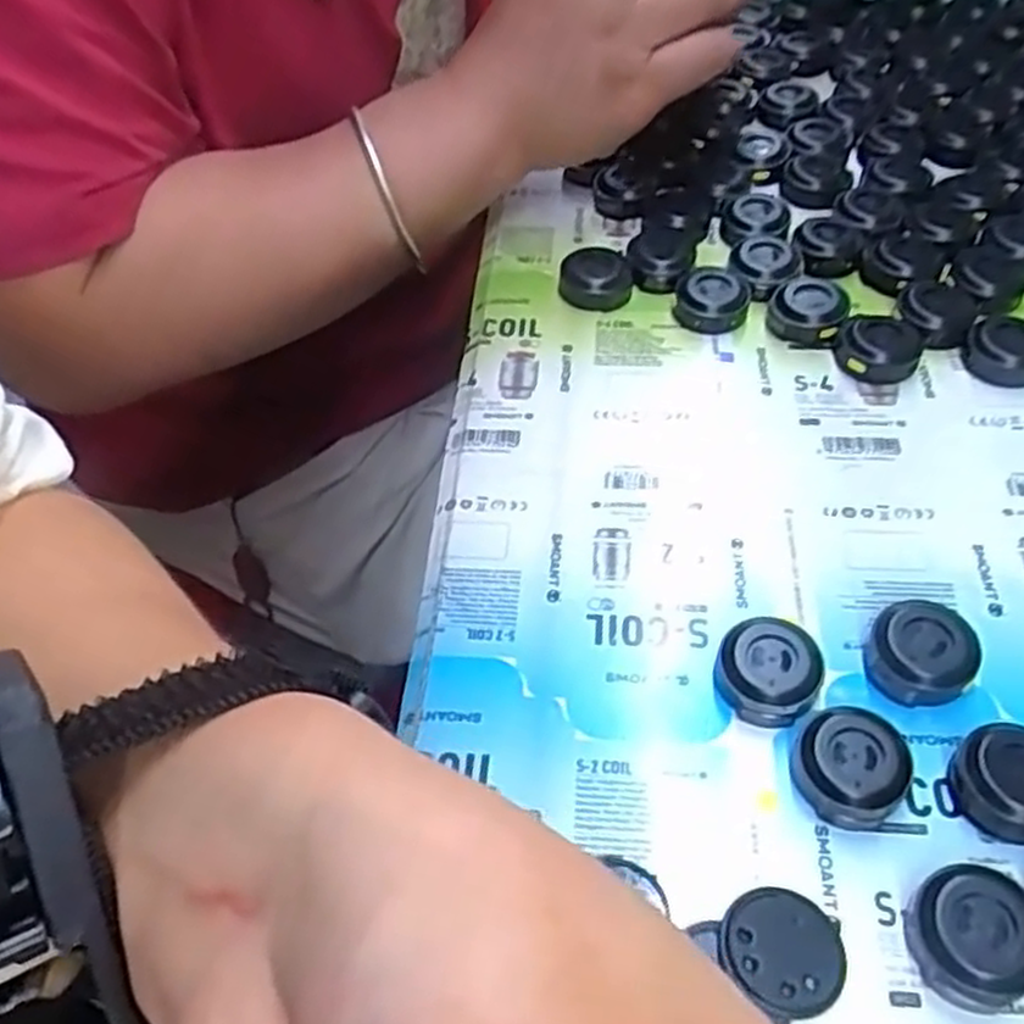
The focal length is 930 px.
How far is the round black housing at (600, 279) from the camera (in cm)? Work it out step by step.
Edge pixels: (558, 280), (633, 280)
Physical span: about 3.1 cm
Apparent span = 633 - 558 = 75 px
Depth = focal length * physical span / apparent span = 930 * 3.1 / 75 = 38.4 cm
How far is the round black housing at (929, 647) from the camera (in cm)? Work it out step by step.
Edge pixels: (863, 653), (981, 653)
Physical span: about 3.5 cm
Apparent span = 981 - 863 = 118 px
Depth = focal length * physical span / apparent span = 930 * 3.5 / 118 = 27.6 cm
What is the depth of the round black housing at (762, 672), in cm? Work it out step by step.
Edge pixels: (713, 672), (824, 672)
Physical span: about 3.2 cm
Apparent span = 824 - 713 = 111 px
Depth = focal length * physical span / apparent span = 930 * 3.2 / 111 = 26.8 cm
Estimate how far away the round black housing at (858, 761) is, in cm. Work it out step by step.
Edge pixels: (789, 768), (912, 768)
Physical span: about 3.3 cm
Apparent span = 912 - 789 = 123 px
Depth = focal length * physical span / apparent span = 930 * 3.3 / 123 = 25.0 cm
